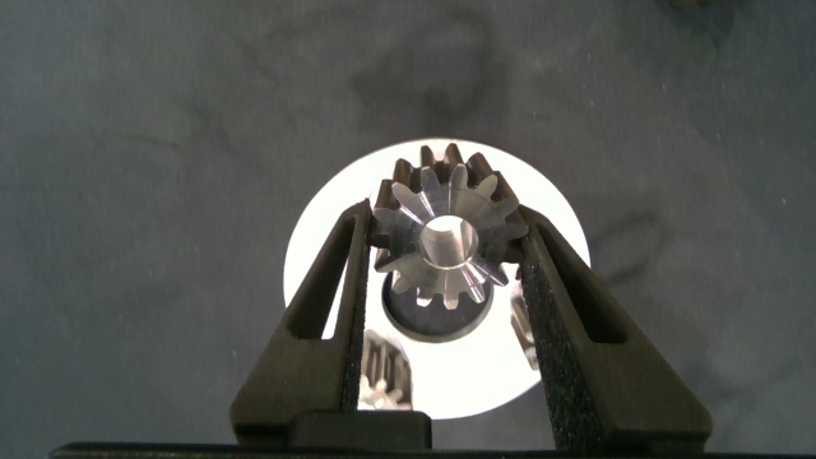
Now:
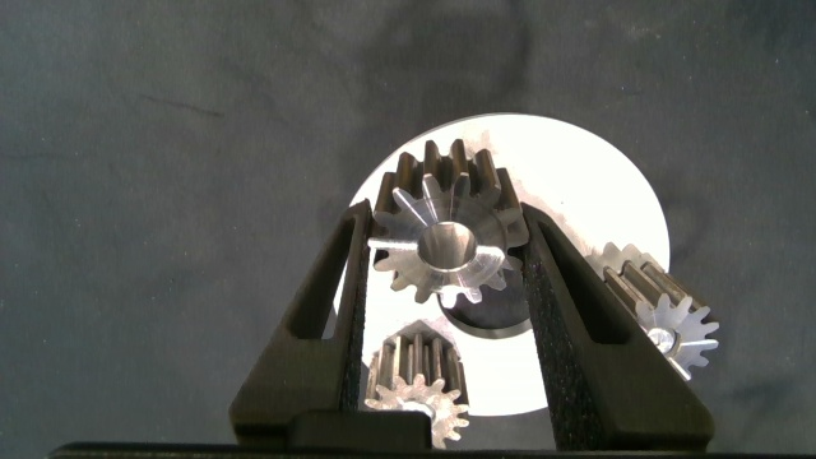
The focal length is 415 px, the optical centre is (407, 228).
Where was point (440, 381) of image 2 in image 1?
[382, 383]
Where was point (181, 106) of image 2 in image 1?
[143, 139]
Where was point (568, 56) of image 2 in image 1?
[483, 87]
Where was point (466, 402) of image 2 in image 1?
[408, 402]
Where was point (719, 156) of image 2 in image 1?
[626, 170]
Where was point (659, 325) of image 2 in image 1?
hidden
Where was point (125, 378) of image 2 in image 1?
[95, 393]
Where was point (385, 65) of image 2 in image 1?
[323, 99]
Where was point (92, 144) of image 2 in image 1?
[62, 175]
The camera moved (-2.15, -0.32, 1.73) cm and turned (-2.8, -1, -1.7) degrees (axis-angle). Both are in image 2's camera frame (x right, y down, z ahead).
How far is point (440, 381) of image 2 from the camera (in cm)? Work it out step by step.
Same point in image 1: (382, 383)
Lens distortion: small
With the camera's turn undone = (382, 383) rotated by (2.8, 1, 1.7) degrees = (385, 359)
Disparity in x = 385 - 440 = -55 px
Pixels from centre = 385 - 407 = -22 px
Depth = (focal length * move right - pixels from centre * move ahead) / disparity = (415 * (-2.15) - (-22) * 1.73) / (-55) = (-892.25 - (-38.06)) / (-55) = -854.19 / (-55) = 15.5 cm
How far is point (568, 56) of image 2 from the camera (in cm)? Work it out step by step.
Same point in image 1: (483, 87)
Lens distortion: small
With the camera's turn undone = (483, 87) rotated by (2.8, 1, 1.7) degrees = (497, 66)
Disparity in x = 497 - 568 = -71 px
Pixels from centre = 497 - 407 = 90 px
Depth = (focal length * move right - pixels from centre * move ahead) / disparity = (415 * (-2.15) - 90 * 1.73) / (-71) = (-892.25 - 155.7) / (-71) = -1047.95 / (-71) = 14.8 cm
